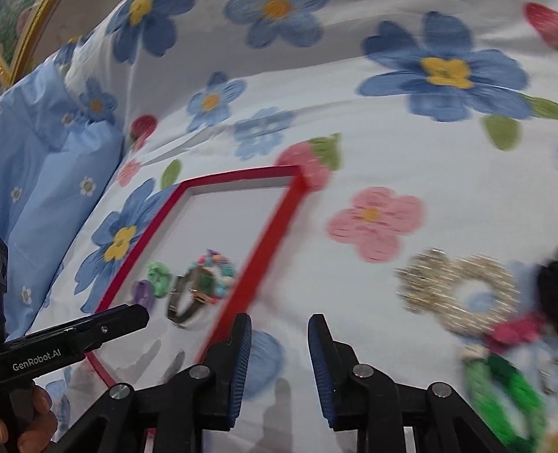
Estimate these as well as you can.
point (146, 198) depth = 46.3 cm.
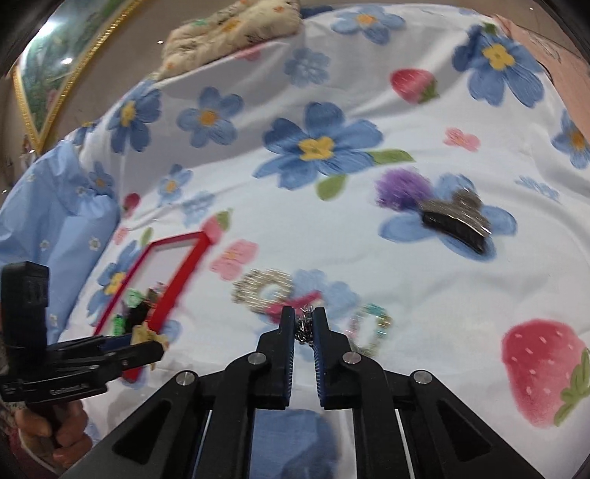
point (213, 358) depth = 22.2 cm.
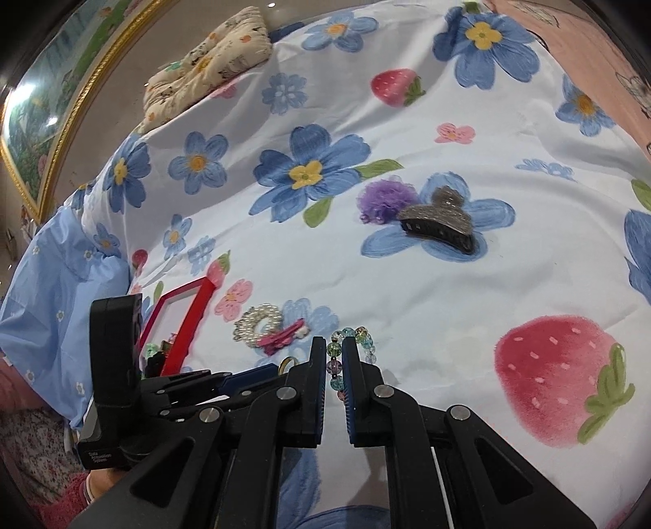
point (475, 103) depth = 33.7 cm.
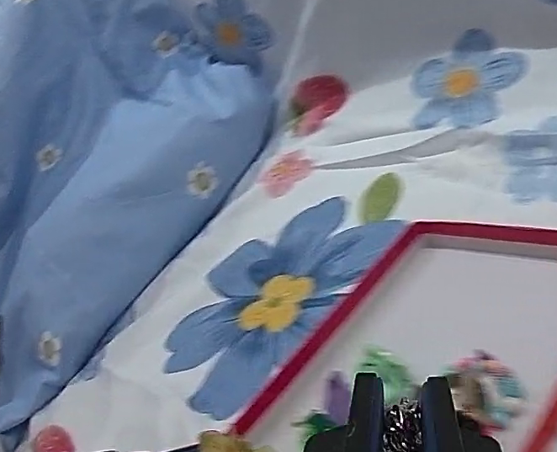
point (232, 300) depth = 57.4 cm.
